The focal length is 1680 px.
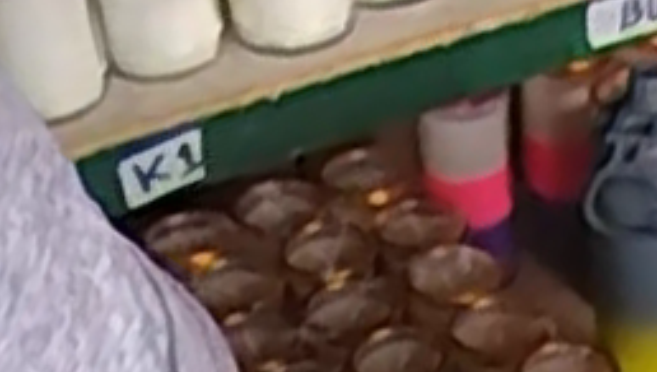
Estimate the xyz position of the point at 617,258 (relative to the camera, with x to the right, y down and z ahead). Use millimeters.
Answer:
(182, 46, 1052)

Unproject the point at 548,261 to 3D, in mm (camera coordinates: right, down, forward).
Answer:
(181, 62, 1373)

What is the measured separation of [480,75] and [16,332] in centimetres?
58.7

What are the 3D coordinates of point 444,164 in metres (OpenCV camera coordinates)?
(0.091, -0.017, 1.316)

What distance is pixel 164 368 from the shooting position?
0.954ft

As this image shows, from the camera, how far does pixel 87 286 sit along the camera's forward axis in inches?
11.26

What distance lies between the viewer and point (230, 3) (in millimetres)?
817

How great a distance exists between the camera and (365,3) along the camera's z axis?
855 mm

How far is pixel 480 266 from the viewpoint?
1235mm

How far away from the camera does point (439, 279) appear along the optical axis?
1215mm

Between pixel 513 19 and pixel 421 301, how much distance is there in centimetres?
38.8

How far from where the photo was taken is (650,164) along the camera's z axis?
1028 millimetres

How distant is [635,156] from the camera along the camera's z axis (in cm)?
103.0

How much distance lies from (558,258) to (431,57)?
564 mm

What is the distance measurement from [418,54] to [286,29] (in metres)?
0.067

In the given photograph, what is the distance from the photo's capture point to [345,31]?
81.9cm
